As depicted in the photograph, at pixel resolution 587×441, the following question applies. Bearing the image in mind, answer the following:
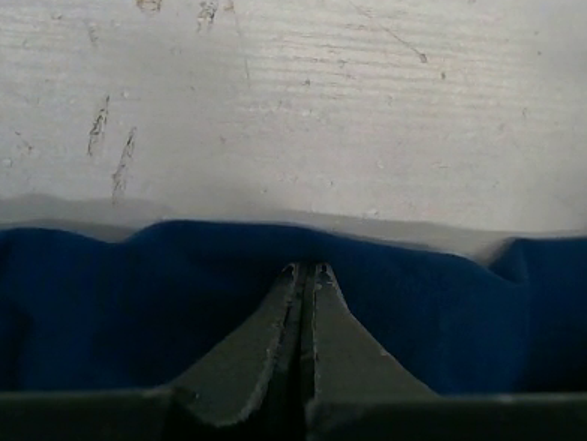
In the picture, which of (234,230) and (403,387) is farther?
(234,230)

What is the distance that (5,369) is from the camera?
0.14m

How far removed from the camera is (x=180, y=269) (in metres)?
0.14

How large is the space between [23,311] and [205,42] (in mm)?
74

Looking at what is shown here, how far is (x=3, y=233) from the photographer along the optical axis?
137 millimetres

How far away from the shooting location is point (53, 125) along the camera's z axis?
5.38 inches

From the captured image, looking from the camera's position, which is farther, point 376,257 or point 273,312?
point 376,257

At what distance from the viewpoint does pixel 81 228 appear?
14.3cm

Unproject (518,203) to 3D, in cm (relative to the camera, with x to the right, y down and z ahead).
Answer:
(6.5, -0.5, 16.3)

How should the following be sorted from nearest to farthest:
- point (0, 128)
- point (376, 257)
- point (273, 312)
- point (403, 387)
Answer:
point (403, 387), point (273, 312), point (0, 128), point (376, 257)

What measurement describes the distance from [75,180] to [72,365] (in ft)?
0.14

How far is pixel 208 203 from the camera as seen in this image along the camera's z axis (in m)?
0.15

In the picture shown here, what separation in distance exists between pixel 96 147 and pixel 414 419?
12.2 cm

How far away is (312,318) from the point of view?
10.7cm

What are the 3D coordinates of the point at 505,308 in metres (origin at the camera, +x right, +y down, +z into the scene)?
(0.061, 0.025, 0.165)

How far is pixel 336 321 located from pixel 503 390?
91 millimetres

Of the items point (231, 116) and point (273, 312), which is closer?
point (273, 312)

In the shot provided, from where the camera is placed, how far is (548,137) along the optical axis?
0.16 metres

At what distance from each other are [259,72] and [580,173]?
0.10 meters

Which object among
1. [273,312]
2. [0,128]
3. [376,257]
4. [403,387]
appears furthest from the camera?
[376,257]

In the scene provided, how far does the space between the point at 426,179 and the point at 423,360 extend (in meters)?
0.05

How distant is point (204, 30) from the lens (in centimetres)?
13.7

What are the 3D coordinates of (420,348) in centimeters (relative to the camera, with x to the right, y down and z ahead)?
(3.5, 3.5, 16.2)
